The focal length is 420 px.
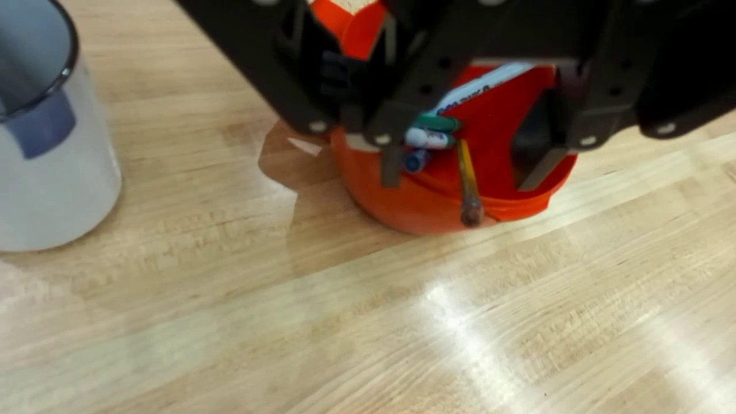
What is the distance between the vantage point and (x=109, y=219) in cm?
23.5

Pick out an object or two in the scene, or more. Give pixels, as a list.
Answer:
- green marker (437, 122)
- long white marker (483, 85)
- yellow pencil (467, 173)
- blue-ended marker (416, 161)
- orange-red bowl (396, 200)

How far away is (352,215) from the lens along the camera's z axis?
0.281 metres

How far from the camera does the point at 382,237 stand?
282 mm

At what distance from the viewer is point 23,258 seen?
218 mm
